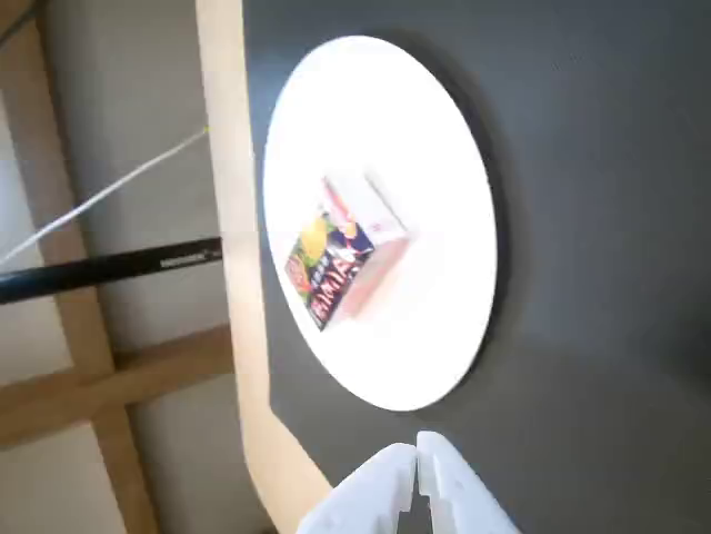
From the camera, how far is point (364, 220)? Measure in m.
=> 0.19 metres or so.
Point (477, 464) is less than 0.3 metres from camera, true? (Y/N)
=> Y.
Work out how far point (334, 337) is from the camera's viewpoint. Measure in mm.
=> The camera is 257 millimetres from point (334, 337).
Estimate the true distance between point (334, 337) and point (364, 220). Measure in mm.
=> That's roughly 97 millimetres.
